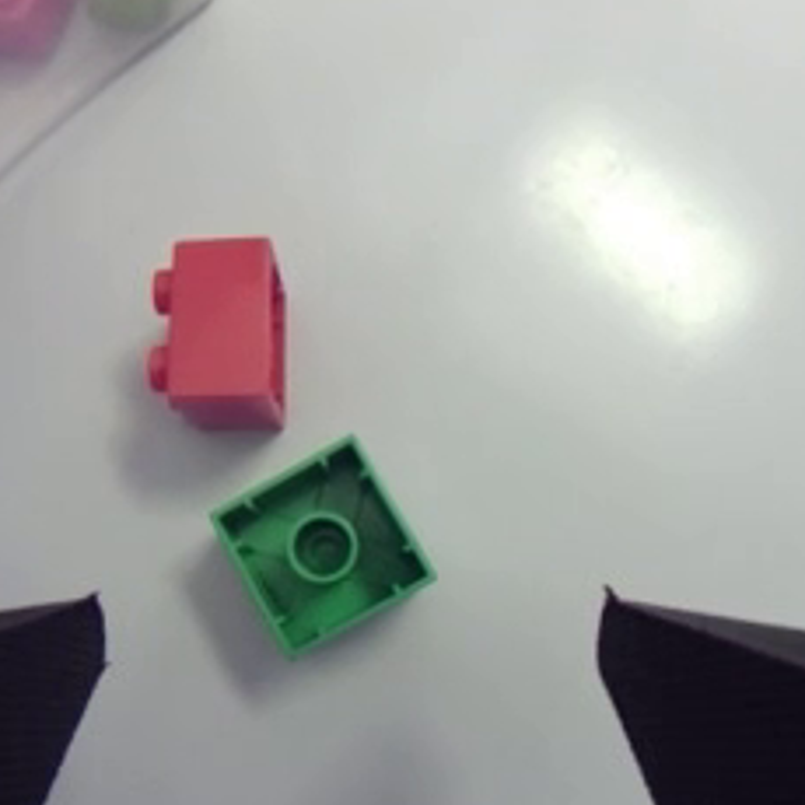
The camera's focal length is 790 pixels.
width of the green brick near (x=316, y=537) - 32 mm
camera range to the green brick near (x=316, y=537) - 153 mm
